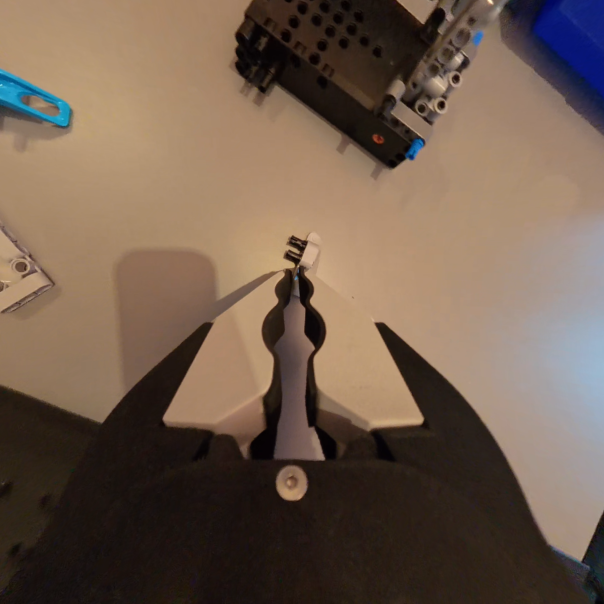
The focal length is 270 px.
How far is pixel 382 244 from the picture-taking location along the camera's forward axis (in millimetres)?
168

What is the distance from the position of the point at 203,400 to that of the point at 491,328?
0.199 meters

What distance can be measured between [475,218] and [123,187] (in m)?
0.212

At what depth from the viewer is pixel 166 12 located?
0.132 m

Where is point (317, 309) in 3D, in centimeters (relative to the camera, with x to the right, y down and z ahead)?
(0.6, 0.3, 10.2)

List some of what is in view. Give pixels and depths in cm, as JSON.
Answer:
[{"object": "small white connector", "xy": [308, 252], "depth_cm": 15.0}]

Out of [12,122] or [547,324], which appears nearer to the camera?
[12,122]

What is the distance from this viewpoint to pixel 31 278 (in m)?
0.120

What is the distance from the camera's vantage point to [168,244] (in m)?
0.139

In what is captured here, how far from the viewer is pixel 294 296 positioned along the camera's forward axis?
0.157 m

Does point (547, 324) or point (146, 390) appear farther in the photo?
point (547, 324)

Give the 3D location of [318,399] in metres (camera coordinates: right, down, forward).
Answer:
(0.004, 0.026, 0.071)

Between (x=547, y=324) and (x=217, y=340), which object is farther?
(x=547, y=324)

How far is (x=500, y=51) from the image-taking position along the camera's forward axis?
0.585 ft

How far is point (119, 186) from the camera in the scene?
13.2 cm

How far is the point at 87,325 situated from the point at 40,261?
3.7 centimetres

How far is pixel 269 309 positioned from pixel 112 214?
0.101 m

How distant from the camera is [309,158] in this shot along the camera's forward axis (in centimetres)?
15.4
